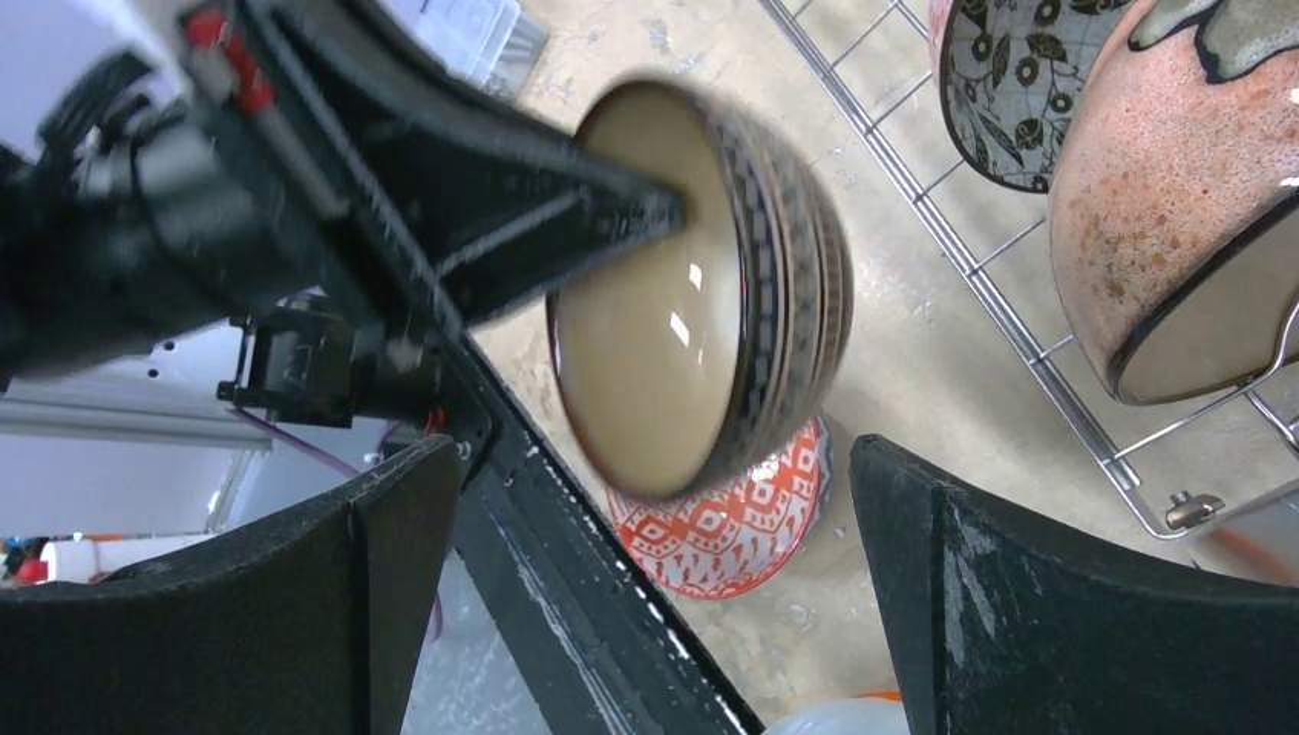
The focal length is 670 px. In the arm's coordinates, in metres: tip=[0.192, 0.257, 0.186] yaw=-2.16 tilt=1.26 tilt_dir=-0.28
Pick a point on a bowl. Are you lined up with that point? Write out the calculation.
Bowl: at (751, 291)
Where the gripper would land if lowered straight down: (703, 453)
Error right in the image ≈ 0.027 m
Error up in the image ≈ 0.030 m
Image right, in the arm's axes = (cos(yaw), sin(yaw)) = (cos(-2.16), sin(-2.16)) = (-0.556, -0.831)
Image up, in the arm's axes = (-sin(yaw), cos(yaw)) = (0.831, -0.556)
Move = error right × image right + error up × image up = 0.027 × (-0.556, -0.831) + 0.030 × (0.831, -0.556) = (0.010, -0.039) m
Goal = tip + move = (0.192, 0.257) + (0.010, -0.039) = (0.202, 0.218) m
Length of the move = √(0.010² + (-0.039)²) = 0.040 m
Lined up (within 0.02 m)? 0.040 ≥ 0.02, so no
